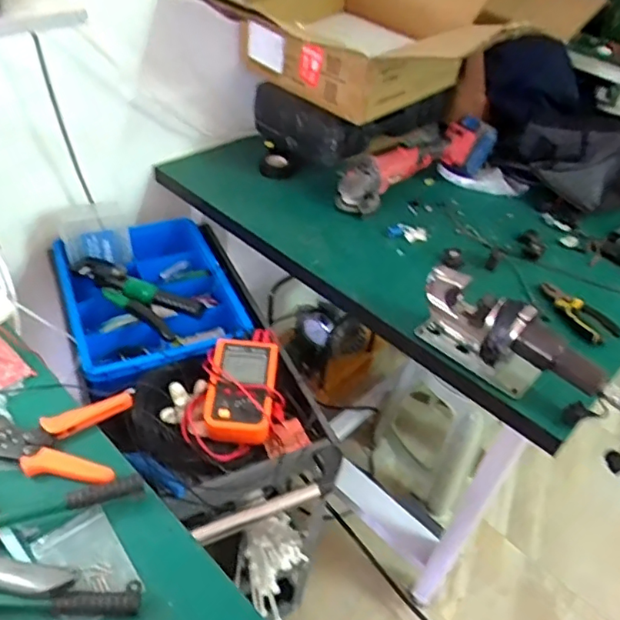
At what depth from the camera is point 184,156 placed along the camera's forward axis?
1.347 m

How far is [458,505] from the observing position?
166.1cm

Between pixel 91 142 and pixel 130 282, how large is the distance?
1.006 feet

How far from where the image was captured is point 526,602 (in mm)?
1570

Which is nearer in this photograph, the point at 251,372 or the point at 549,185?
the point at 251,372

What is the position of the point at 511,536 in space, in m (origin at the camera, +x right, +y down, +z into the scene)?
(0.589, 0.663, 1.631)

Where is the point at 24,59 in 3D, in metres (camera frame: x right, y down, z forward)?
(-0.504, -0.442, 0.983)

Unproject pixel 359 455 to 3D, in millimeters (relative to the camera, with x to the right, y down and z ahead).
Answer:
(165, 483, 1856)

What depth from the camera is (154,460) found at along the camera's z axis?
0.828 metres

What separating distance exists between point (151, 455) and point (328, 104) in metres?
0.819

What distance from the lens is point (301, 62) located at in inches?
46.71

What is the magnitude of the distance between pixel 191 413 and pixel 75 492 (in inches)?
10.03

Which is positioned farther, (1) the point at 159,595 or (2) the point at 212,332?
(2) the point at 212,332

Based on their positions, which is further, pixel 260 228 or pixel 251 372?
pixel 260 228

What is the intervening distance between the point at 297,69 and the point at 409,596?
52.21 inches

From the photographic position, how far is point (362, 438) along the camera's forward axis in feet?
6.095

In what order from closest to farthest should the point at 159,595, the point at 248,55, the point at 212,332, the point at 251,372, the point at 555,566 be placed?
the point at 159,595, the point at 251,372, the point at 212,332, the point at 248,55, the point at 555,566

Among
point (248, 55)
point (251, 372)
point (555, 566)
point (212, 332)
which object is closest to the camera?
point (251, 372)

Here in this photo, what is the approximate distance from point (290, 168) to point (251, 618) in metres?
0.997

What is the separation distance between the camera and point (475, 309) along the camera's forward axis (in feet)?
2.958

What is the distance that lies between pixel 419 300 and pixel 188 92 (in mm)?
707

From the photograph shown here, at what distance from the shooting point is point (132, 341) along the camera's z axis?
3.622ft

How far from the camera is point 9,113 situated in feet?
3.438
